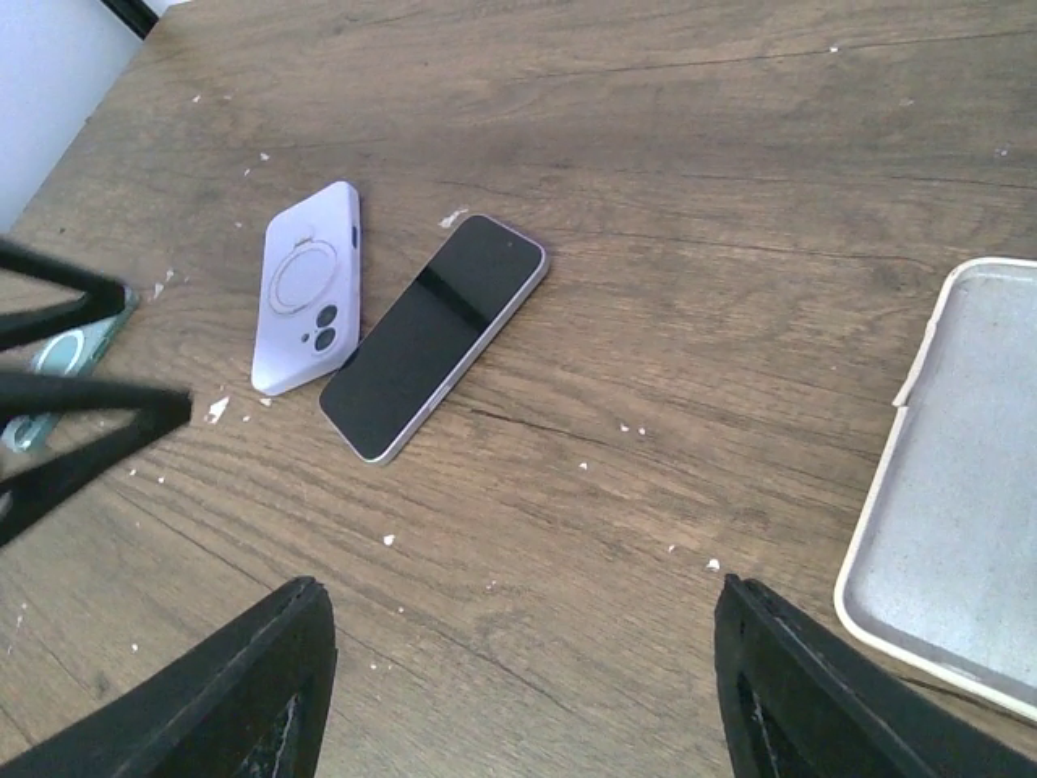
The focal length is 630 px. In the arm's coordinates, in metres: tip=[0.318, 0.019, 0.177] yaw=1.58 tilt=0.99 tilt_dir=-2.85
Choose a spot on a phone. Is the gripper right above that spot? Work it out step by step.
Phone: pixel (488, 266)
Going straight down, the gripper lands at: (701, 683)
Error right in the picture ≈ -0.087 m
Error up in the picture ≈ 0.211 m
Picture right, in the arm's axes = (cos(yaw), sin(yaw)) = (cos(1.58), sin(1.58)) = (-0.009, 1.000)
Picture up, in the arm's axes = (-sin(yaw), cos(yaw)) = (-1.000, -0.009)
Move = error right · picture right + error up · picture up = -0.087 · (-0.009, 1.000) + 0.211 · (-1.000, -0.009) = (-0.210, -0.089) m
Target = tip + move = (0.318, 0.019) + (-0.210, -0.089) = (0.108, -0.070) m
Distance to move = √((-0.210)² + (-0.089)²) = 0.228 m
Lined up (within 0.02 m)? 0.228 ≥ 0.02, so no
